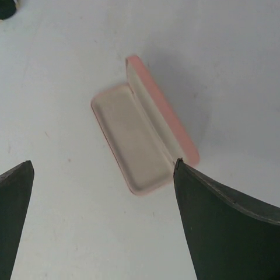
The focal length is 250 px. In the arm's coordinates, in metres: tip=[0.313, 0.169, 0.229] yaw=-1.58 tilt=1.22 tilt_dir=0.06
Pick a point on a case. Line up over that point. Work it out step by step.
Case: at (135, 140)
Where the gripper would land: (133, 200)
Offset right in the picture ≈ 0.006 m
Offset up in the picture ≈ 0.086 m
Picture right, in the arm's axes = (cos(yaw), sin(yaw)) = (cos(-1.58), sin(-1.58)) = (-0.009, -1.000)
Picture up, in the arm's axes = (-sin(yaw), cos(yaw)) = (1.000, -0.009)
Move = offset right · picture right + offset up · picture up = 0.006 · (-0.009, -1.000) + 0.086 · (1.000, -0.009) = (0.086, -0.007) m
Goal = tip + move = (0.313, 0.169) + (0.086, -0.007) = (0.399, 0.162) m
Distance to move = √(0.086² + (-0.007)²) = 0.086 m
Lined up to begin with (within 0.02 m)? 0.086 ≥ 0.02, so no
